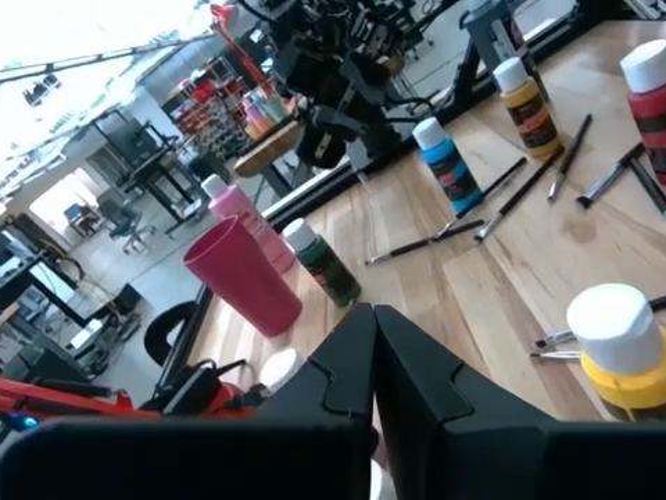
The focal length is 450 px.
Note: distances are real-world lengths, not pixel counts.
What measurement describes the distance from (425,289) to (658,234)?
18.1cm

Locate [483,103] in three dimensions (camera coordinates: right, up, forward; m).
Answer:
(0.229, 0.222, 0.679)

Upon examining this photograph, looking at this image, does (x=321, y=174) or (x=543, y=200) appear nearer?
(x=543, y=200)

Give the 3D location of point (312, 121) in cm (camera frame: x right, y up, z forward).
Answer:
(-2.4, 15.8, 55.5)

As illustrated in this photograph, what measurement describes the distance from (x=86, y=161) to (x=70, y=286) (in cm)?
165.0

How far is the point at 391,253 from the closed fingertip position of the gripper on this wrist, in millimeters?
390

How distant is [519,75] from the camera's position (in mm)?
435

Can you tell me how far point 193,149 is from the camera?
561.4cm

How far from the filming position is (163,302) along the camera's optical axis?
160.67 inches

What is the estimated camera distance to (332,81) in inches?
21.17

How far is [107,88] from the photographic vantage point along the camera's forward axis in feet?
16.88

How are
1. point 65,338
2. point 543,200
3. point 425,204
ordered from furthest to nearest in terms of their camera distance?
point 65,338 → point 425,204 → point 543,200

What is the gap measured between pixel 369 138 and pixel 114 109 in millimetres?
5382

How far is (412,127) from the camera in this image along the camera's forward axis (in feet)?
2.36

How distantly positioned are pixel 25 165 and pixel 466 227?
18.496 feet

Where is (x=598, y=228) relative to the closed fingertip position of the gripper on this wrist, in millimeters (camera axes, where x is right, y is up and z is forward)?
(189, 36, 225)

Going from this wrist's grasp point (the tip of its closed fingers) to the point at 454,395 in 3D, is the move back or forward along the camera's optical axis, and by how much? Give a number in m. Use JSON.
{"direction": "back", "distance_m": 0.046}

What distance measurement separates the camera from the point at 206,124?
220.76 inches

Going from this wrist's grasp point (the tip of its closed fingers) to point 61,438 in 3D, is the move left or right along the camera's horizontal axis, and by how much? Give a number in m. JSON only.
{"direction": "left", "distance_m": 0.032}

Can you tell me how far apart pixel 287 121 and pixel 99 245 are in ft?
13.86

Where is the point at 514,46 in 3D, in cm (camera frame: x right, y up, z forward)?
(21.1, 23.7, 52.1)

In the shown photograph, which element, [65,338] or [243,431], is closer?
[243,431]

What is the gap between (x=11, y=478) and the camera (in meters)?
0.04

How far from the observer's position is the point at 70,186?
509.1 cm

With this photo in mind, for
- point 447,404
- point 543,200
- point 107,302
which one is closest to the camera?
point 447,404

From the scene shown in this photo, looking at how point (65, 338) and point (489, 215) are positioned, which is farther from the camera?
point (65, 338)

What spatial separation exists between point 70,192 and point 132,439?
5898mm
